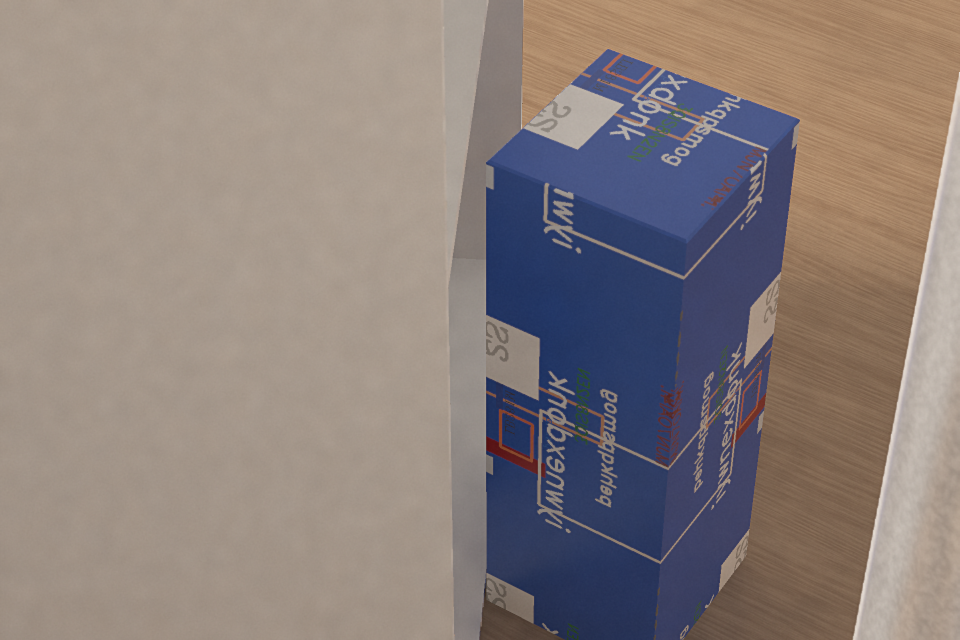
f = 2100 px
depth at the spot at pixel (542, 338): 68.3 cm
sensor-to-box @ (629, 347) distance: 66.2 cm
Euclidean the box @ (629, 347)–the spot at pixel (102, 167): 21.1 cm
